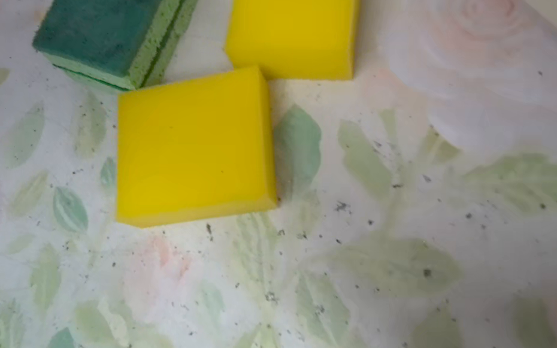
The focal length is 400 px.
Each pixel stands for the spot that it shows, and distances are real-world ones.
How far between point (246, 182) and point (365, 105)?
80mm

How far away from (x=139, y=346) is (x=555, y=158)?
23.6 cm

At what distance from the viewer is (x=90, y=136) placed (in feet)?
0.879

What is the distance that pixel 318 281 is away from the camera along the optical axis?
0.209 meters

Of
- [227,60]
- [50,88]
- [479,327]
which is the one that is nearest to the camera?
[479,327]

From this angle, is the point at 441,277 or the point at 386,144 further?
the point at 386,144

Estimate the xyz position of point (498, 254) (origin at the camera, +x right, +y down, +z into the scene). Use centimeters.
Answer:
(10.6, 3.7, 19.1)

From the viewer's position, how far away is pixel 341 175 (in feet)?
0.722

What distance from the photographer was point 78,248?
24.9 cm

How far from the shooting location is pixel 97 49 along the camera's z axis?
0.760 feet

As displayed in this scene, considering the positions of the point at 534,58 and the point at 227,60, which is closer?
the point at 534,58

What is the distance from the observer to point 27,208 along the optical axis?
0.265m

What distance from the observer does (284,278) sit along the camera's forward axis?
8.41 inches

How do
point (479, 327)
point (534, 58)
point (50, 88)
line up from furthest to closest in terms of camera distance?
point (50, 88) → point (534, 58) → point (479, 327)

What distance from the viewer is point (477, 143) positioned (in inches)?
8.11

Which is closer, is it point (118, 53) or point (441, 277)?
point (441, 277)

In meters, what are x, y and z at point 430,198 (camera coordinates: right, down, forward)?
(0.078, 0.012, 0.205)

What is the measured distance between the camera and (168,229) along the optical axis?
0.238m

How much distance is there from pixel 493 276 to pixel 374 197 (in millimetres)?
66

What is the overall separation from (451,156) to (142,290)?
18.4 cm

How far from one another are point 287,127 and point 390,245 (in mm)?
85

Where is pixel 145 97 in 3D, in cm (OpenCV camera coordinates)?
(-7.7, -4.1, 23.4)

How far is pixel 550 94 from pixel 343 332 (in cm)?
15.4
